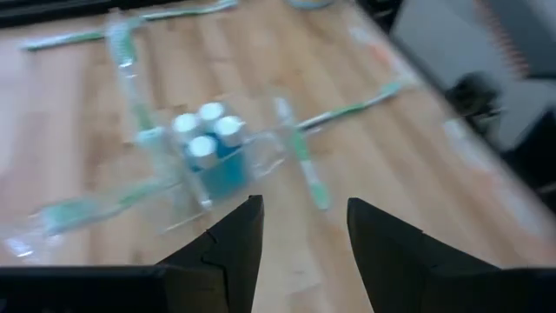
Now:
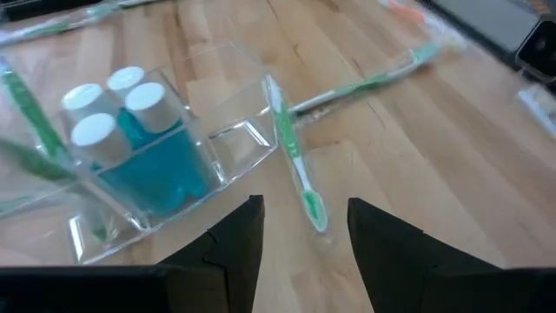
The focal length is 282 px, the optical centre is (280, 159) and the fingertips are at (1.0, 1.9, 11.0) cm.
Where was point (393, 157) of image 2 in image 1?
[366, 162]
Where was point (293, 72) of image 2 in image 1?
[298, 94]
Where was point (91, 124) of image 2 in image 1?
[199, 144]
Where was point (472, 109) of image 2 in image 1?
[417, 132]
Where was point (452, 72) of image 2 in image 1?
[407, 103]
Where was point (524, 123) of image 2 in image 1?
[447, 143]
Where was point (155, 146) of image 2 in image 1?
[229, 156]
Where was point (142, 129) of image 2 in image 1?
[221, 145]
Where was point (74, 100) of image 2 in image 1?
[182, 126]
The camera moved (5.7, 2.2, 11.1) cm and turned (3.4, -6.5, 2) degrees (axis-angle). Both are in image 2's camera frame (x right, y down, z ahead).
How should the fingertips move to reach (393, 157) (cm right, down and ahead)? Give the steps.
Match in image 1: (366, 162)
Lens distortion: small, but the parallax is too slight for a reliable depth
Depth by eye: about 23.0 cm
Right of the camera = (x - centre x) * depth / focal length = (393 - 280) * 23.0 / 282 = 9.2 cm
Down from the camera = (y - centre y) * depth / focal length = (157 - 159) * 23.0 / 282 = -0.2 cm
Offset = (right, down, depth) - fingertips = (9.2, -0.2, 23.0) - (1.0, 1.9, 11.0) = (8.2, -2.1, 12.0) cm
Is that point where the fingertips would close? no
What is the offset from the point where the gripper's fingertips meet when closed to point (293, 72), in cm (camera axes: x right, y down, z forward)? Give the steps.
Match in image 1: (298, 94)
Lens distortion: small
Without the rotation = (298, 94) rotated by (-3.4, 6.5, -2) degrees = (328, 110)
Parallax in y = 110 - 72 = 38 px
Pixels from centre = 110 - 159 = -49 px
Depth = (focal length * move down - pixels from centre * move ahead) / parallax = (282 * 2.2 - (-49) * 11.1) / 38 = (620.4 - (-543.9)) / 38 = 1164.3 / 38 = 30.6 cm
Right of the camera = (x - centre x) * depth / focal length = (293 - 280) * 30.6 / 282 = 1.4 cm
Down from the camera = (y - centre y) * depth / focal length = (72 - 159) * 30.6 / 282 = -9.4 cm
Offset = (right, down, depth) - fingertips = (1.4, -9.4, 30.6) - (1.0, 1.9, 11.0) = (0.4, -11.3, 19.6) cm
Is that point where the fingertips would close? no
